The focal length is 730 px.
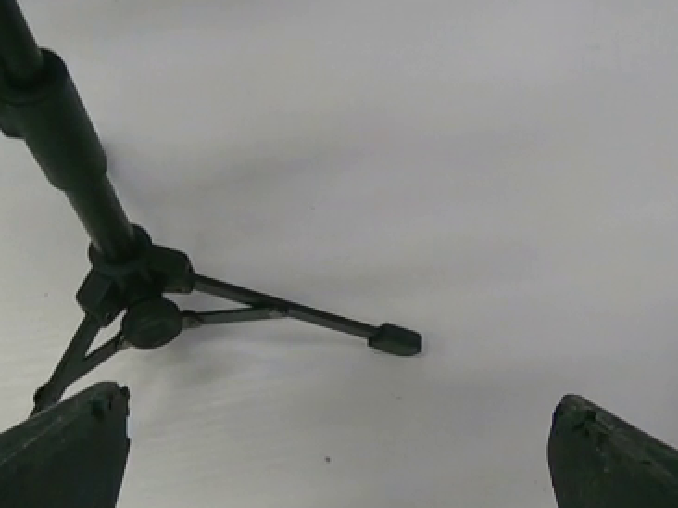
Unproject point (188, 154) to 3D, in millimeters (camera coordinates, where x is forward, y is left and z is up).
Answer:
(370, 76, 49)

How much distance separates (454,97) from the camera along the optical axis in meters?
0.39

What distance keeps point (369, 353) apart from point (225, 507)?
8.9cm

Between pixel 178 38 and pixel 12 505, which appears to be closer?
pixel 12 505

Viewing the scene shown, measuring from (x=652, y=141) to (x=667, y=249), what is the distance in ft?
0.21

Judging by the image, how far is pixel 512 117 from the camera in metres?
0.38

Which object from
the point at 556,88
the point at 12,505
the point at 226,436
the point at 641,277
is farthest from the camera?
the point at 556,88

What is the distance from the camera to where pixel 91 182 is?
21.0cm

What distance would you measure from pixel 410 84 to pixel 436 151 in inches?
1.77

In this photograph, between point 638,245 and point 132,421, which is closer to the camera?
point 132,421

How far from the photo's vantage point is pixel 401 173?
0.36 meters

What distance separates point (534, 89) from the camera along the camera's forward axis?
39.2 cm

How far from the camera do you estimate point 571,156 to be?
1.217 ft

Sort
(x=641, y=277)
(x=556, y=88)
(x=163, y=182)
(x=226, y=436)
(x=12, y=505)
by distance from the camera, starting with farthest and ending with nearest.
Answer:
(x=556, y=88) > (x=163, y=182) > (x=641, y=277) > (x=226, y=436) > (x=12, y=505)

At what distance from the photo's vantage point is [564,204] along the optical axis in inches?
14.02

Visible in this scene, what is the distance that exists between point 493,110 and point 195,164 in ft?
0.51

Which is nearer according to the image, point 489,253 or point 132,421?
point 132,421

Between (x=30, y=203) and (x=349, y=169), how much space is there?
156mm

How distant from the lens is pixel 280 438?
0.976 ft

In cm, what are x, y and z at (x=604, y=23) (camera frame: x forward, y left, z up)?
(41.7, -14.9, 12.9)

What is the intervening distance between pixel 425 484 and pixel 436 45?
0.24 meters

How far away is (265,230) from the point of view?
348 mm

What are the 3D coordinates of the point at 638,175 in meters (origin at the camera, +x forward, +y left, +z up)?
(0.365, -0.150, 0.039)
